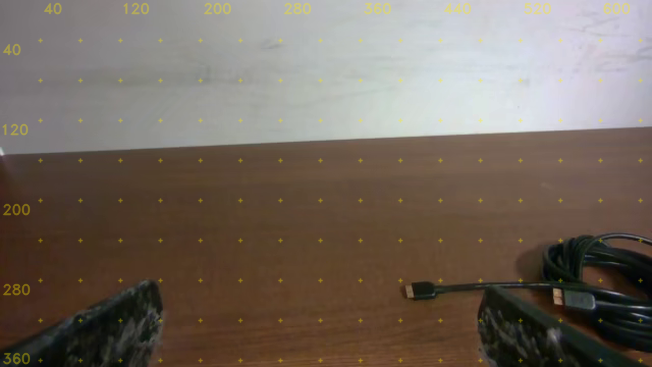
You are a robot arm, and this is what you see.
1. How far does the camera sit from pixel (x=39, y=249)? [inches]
14.7 inches
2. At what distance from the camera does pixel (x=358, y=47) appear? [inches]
22.0 inches
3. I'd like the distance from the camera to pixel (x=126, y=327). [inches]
3.0 inches
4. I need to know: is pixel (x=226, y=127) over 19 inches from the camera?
yes
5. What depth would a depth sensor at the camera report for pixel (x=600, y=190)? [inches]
18.0 inches
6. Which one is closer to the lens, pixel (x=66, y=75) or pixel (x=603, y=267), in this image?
pixel (x=603, y=267)
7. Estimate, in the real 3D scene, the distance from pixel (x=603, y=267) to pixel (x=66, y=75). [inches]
31.6 inches
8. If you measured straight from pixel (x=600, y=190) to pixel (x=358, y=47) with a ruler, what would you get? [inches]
16.5 inches
